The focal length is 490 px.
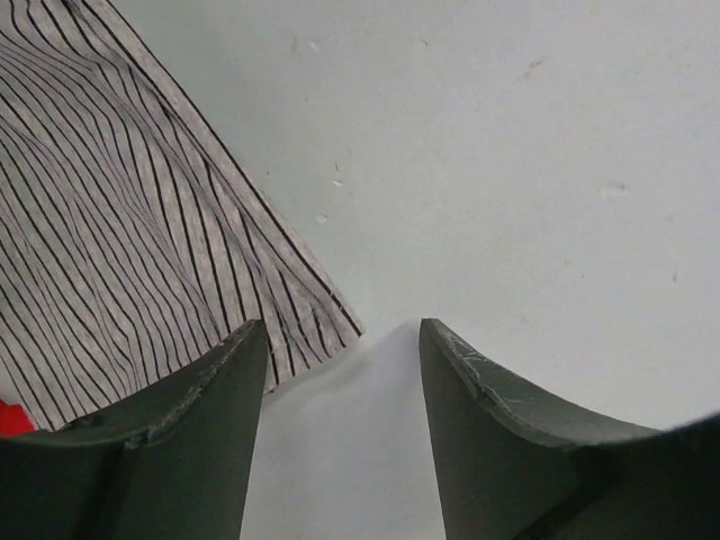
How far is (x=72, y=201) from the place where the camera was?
201 millimetres

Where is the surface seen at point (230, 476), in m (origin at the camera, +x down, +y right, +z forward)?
(0.044, -0.028, 0.102)

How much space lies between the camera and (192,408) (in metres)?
0.080

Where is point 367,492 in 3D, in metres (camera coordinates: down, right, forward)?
(0.087, 0.003, 0.189)

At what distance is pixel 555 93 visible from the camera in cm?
12.8

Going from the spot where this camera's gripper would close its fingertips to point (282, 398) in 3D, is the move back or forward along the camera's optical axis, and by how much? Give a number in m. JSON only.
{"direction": "forward", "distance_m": 0.042}

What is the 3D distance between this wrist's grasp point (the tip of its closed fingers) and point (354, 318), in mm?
20

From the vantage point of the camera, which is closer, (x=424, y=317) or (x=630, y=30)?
(x=630, y=30)

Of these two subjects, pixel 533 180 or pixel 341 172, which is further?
pixel 341 172

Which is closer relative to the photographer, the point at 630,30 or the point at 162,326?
the point at 630,30

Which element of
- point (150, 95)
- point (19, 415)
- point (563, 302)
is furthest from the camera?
point (19, 415)

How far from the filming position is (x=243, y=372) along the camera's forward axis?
0.376ft

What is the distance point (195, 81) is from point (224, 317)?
0.286 feet

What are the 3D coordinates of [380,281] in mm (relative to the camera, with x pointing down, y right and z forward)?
(4, 7, 161)

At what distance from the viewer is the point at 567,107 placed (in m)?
0.128

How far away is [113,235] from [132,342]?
0.161ft

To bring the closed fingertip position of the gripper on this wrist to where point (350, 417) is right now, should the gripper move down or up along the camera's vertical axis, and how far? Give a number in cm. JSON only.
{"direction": "down", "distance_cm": 3.6}

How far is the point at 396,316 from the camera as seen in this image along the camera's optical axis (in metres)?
0.163

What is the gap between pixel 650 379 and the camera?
0.454 ft

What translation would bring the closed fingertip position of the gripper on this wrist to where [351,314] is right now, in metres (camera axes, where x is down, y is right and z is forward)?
(-0.004, 0.003, 0.019)

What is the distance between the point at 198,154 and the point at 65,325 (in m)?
0.119

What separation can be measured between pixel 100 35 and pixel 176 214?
68 millimetres

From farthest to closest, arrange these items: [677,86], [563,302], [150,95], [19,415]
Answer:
[19,415]
[150,95]
[563,302]
[677,86]

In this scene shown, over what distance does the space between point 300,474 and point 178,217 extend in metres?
0.115

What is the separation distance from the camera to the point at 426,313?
158 mm

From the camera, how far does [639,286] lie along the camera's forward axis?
13.3 cm

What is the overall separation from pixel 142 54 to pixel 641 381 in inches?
7.63
